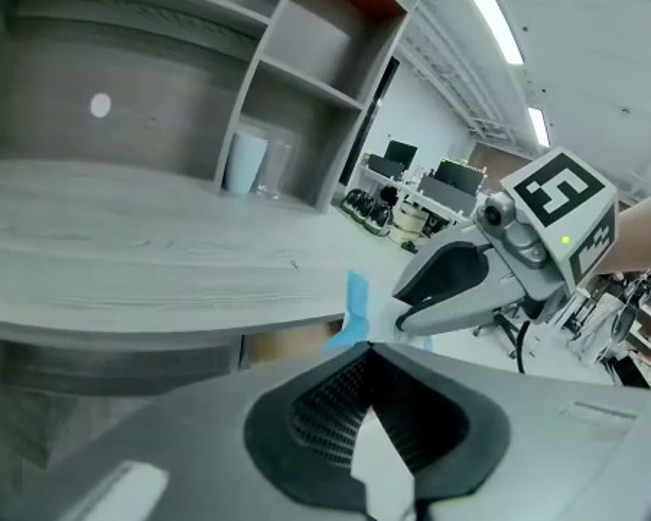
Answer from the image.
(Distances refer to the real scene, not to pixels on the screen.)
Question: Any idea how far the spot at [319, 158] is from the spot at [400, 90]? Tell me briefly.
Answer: Looks like 3815 mm.

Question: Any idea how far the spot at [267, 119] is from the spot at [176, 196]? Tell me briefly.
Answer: Looks like 287 mm.

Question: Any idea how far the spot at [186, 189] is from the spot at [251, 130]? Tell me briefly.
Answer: Looks like 182 mm.

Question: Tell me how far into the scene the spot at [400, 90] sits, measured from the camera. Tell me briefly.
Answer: Looks like 2980 mm.

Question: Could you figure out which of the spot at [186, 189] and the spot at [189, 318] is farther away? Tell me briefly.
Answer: That would be the spot at [186, 189].

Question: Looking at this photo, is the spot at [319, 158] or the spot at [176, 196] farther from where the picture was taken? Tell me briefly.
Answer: The spot at [319, 158], by depth.

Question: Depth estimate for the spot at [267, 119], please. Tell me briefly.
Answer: I'd estimate 475 mm.

